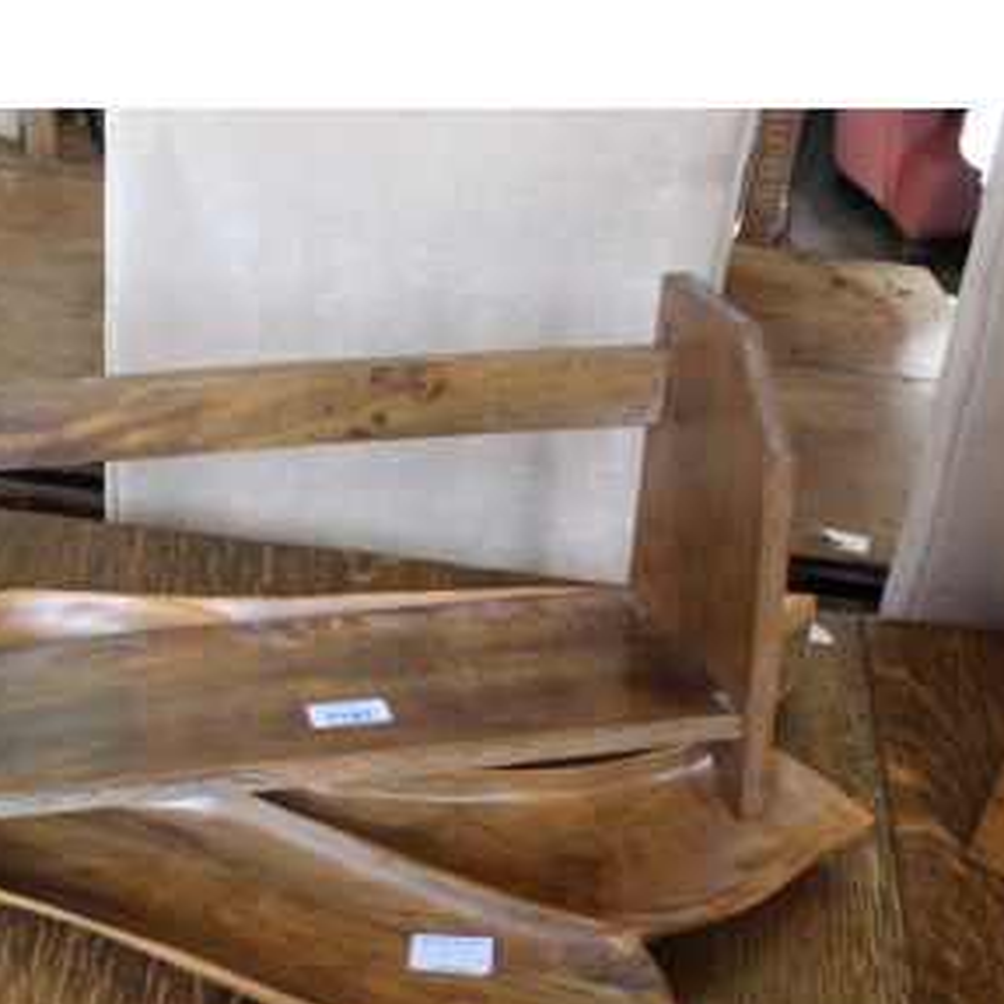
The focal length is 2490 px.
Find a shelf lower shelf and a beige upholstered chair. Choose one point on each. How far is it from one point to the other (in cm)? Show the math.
Shelf lower shelf: at (257, 711), depth ≈ 118.5 cm
Beige upholstered chair: at (407, 288), depth ≈ 147.9 cm
Difference in the image plane ≈ 25.9 cm
Depth difference = 147.9 - 118.5 = 29.4 cm
Distance = sqrt(difference in the image plane^2 + depth difference^2) = sqrt(25.9^2 + 29.4^2) = 39.2 cm
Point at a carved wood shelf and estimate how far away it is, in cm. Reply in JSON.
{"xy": [281, 666], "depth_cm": 122.0}
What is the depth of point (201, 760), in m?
1.145
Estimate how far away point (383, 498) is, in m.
1.543
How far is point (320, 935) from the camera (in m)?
1.178
